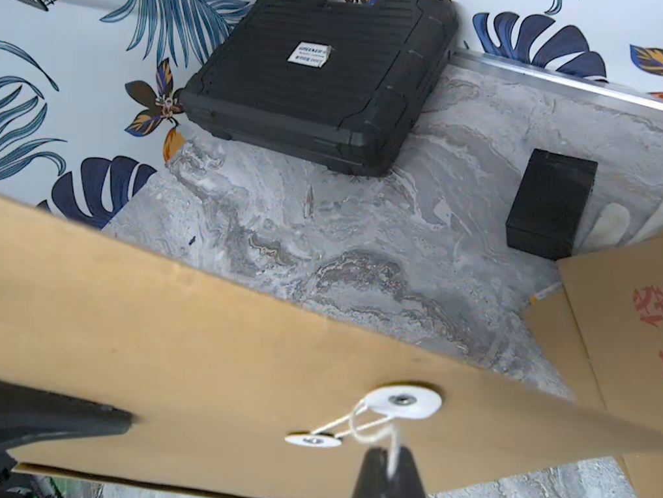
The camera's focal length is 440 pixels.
**Question:** I'm trying to tell which is farther from the camera, the white disc at column 412, row 403 or the small black box at column 543, row 220.
A. the white disc
B. the small black box
**Answer:** B.

**Question:** How wide is the small black box at column 543, row 220, for grasping purposes?
A. 0.069 meters
B. 0.034 meters
**Answer:** A.

**Question:** Whats the length of the small black box at column 543, row 220
A. 0.058 meters
B. 0.109 meters
C. 0.206 meters
D. 0.031 meters
**Answer:** B.

